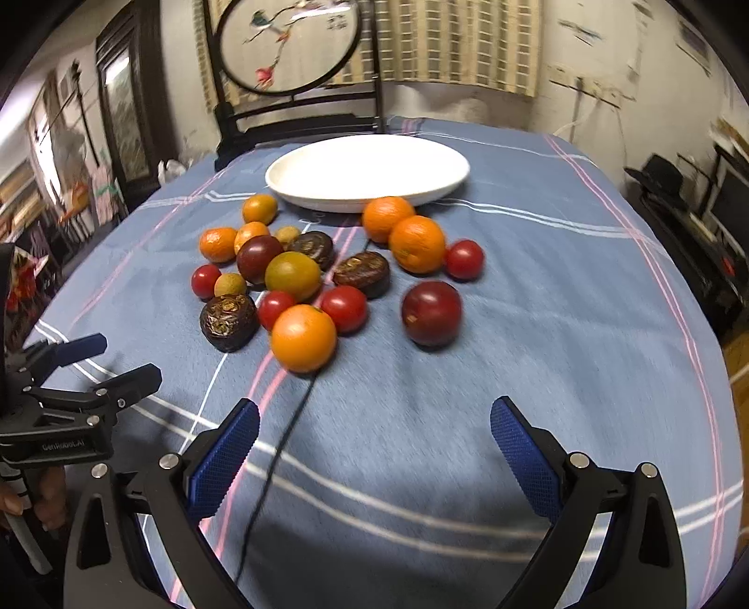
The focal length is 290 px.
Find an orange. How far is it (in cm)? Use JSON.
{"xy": [303, 337], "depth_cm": 15.2}
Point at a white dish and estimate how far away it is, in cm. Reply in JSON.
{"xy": [336, 174], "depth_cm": 35.7}
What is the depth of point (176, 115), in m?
1.031
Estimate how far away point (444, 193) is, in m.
0.272
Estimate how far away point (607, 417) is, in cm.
12.8
